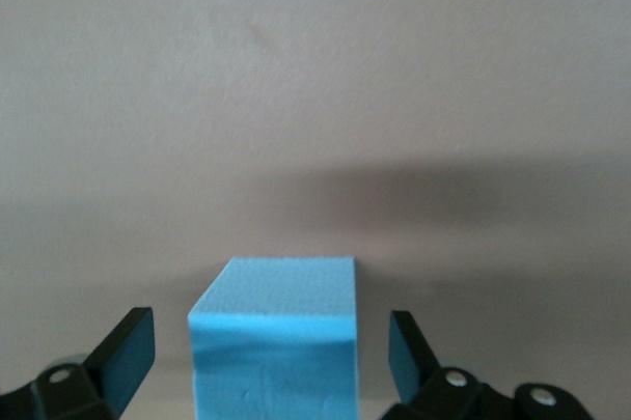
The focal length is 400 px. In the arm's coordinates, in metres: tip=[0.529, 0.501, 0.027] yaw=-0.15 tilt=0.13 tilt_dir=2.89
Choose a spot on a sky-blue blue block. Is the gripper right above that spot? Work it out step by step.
Sky-blue blue block: at (272, 326)
Spot straight below the gripper: (275, 318)
Error right in the image ≈ 0.005 m
Error up in the image ≈ 0.013 m
Image right, in the arm's axes = (cos(yaw), sin(yaw)) = (cos(-0.15), sin(-0.15)) = (0.989, -0.149)
Image up, in the arm's axes = (-sin(yaw), cos(yaw)) = (0.149, 0.989)
Move = error right * image right + error up * image up = 0.005 * (0.989, -0.149) + 0.013 * (0.149, 0.989) = (0.007, 0.012) m
Target = tip + move = (0.529, 0.501) + (0.007, 0.012) = (0.536, 0.513) m
Distance to move = sqrt(0.007^2 + 0.012^2) = 0.014 m
Lined up (within 0.02 m)? 0.014 < 0.02, so yes
